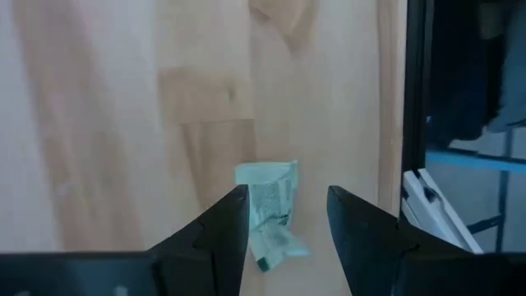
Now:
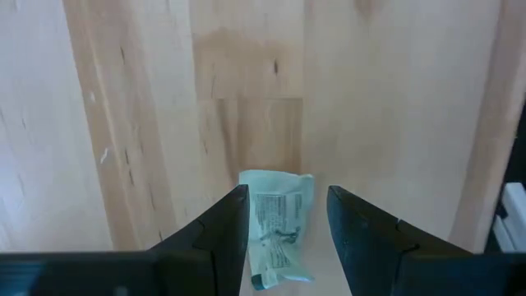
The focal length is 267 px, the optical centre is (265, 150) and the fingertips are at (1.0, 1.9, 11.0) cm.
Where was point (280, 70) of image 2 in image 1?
[234, 97]
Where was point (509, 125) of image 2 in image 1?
[398, 130]
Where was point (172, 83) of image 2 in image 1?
[137, 114]
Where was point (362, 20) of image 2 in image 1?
[293, 55]
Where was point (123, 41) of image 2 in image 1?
[87, 80]
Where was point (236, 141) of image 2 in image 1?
[200, 160]
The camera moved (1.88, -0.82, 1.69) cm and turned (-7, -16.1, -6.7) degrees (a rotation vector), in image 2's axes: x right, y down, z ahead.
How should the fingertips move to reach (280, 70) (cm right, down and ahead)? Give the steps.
In image 1: (234, 97)
Lens distortion: small
With the camera's turn undone = (234, 97) rotated by (7, 16.1, 6.7) degrees = (318, 62)
Parallax in x = 318 - 280 = 38 px
Pixels from centre = 318 - 265 = 53 px
Depth = (focal length · move right - pixels from centre · move ahead) / parallax = (267 · 1.88 - 53 · 1.69) / 38 = (501.96 - 89.57) / 38 = 412.39 / 38 = 10.9 cm
Right of the camera = (x - centre x) · depth / focal length = (280 - 265) · 10.9 / 267 = 0.6 cm
Down from the camera = (y - centre y) · depth / focal length = (70 - 150) · 10.9 / 267 = -3.3 cm
Offset = (right, down, depth) - fingertips = (0.6, -3.3, 10.9) - (1.0, 1.9, 11.0) = (-0.4, -5.2, -0.1) cm
Between the fingers? no
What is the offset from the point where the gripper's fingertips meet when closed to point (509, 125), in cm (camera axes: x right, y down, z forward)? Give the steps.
In image 1: (398, 130)
Lens distortion: small
With the camera's turn undone = (398, 130) rotated by (7, 16.1, 6.7) degrees = (518, 113)
Parallax in y = 113 - 125 = -12 px
Pixels from centre = 113 - 150 = -37 px
Depth = (focal length · move down - pixels from centre · move ahead) / parallax = (267 · (-0.82) - (-37) · 1.69) / (-12) = (-218.94 - (-62.53)) / (-12) = -156.41 / (-12) = 13.0 cm
Right of the camera = (x - centre x) · depth / focal length = (509 - 265) · 13.0 / 267 = 11.9 cm
Down from the camera = (y - centre y) · depth / focal length = (125 - 150) · 13.0 / 267 = -1.2 cm
Offset = (right, down, depth) - fingertips = (11.9, -1.2, 13.0) - (1.0, 1.9, 11.0) = (10.9, -3.1, 2.0) cm
Between the fingers? no
